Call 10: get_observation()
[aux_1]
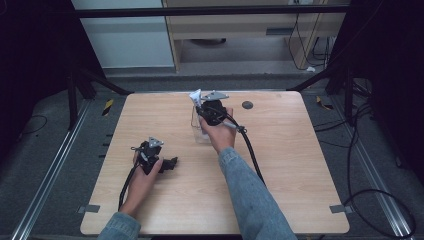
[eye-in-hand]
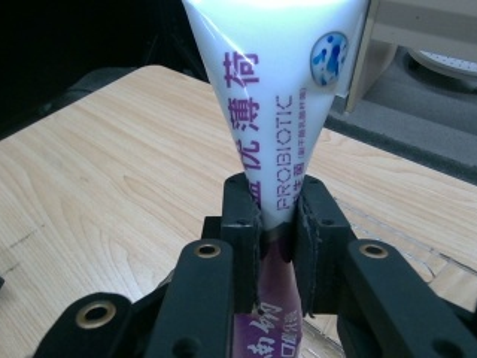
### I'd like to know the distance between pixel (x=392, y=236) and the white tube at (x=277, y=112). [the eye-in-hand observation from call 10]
0.231 m or so.

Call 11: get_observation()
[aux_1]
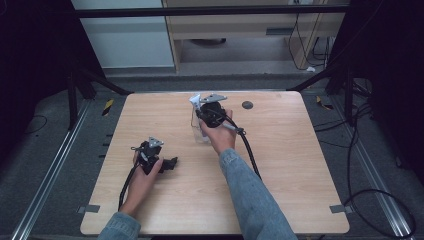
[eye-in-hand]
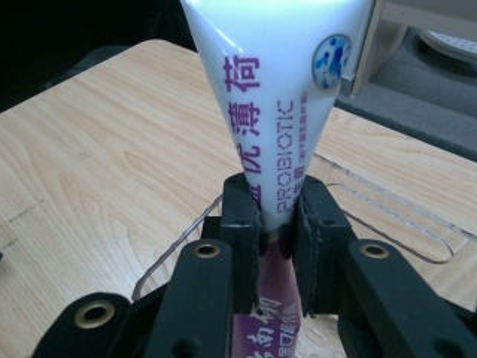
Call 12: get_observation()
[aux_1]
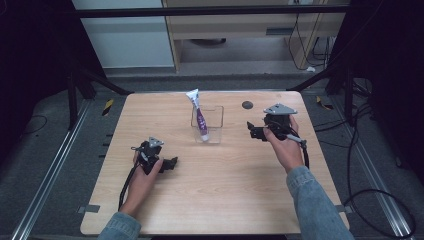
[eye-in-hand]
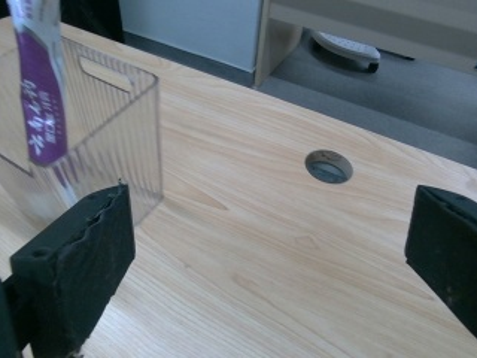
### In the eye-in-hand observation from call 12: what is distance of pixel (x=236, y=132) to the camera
0.361 m from the camera.

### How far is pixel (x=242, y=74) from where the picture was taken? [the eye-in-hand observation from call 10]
Estimated at 0.070 m.

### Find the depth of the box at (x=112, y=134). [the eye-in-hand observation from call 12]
I'd estimate 0.192 m.

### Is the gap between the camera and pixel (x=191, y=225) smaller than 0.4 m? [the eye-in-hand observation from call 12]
Yes.

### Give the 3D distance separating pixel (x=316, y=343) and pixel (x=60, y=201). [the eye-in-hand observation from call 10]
I'd say 0.247 m.

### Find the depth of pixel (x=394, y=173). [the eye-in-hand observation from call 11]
Close to 0.285 m.

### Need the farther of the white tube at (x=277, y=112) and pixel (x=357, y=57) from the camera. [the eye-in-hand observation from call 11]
That would be pixel (x=357, y=57).

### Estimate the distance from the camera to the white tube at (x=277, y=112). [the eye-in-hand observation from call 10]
I'd say 0.073 m.

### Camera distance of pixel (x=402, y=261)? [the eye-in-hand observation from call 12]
0.262 m, roughly.

